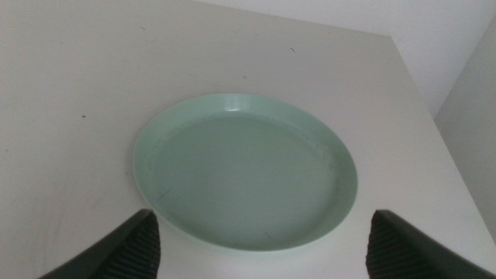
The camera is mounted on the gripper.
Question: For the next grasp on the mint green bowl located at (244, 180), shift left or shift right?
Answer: Left.

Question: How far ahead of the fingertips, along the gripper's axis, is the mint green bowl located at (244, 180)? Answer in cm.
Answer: Approx. 17.3 centimeters.

